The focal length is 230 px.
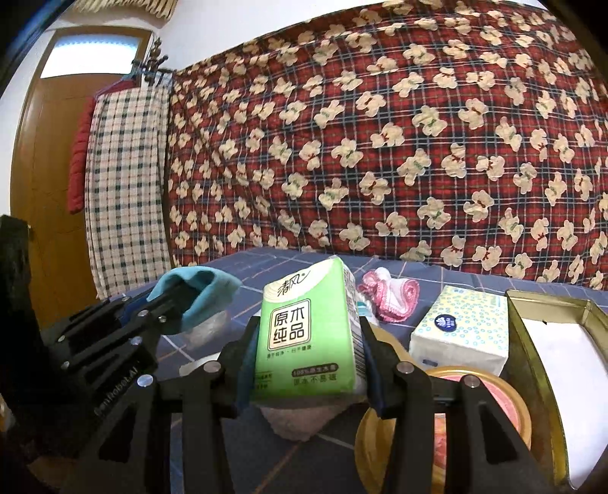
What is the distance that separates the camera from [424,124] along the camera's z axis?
38.8 cm

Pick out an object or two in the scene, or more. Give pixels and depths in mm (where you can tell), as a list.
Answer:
- open gold metal box [532,342]
- pink-edged cloth [391,295]: 283 mm
- green tissue pack [308,334]: 90 mm
- round yellow tin [512,405]
- red bear-print quilt [380,152]: 454 mm
- white dotted tissue pack [464,331]: 162 mm

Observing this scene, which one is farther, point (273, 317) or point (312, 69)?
point (312, 69)

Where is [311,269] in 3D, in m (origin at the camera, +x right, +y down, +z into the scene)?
(0.002, 0.004, 0.115)

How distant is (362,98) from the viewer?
1.437 ft

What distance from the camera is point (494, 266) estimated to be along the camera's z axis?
414 millimetres

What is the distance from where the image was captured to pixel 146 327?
0.102 metres

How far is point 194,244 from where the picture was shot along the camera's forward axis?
34.18 inches

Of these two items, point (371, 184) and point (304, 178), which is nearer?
point (371, 184)

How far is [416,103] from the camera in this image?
37.9 cm

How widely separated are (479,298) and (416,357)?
4.25 inches

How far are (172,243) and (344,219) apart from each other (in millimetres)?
745

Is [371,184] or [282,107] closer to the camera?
[371,184]

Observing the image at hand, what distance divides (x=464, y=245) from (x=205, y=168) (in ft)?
2.842

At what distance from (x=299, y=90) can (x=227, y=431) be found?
0.703 metres

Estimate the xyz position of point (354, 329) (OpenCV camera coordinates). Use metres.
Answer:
(0.020, 0.028, 0.091)

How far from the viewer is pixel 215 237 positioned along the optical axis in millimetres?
821

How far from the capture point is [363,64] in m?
0.413
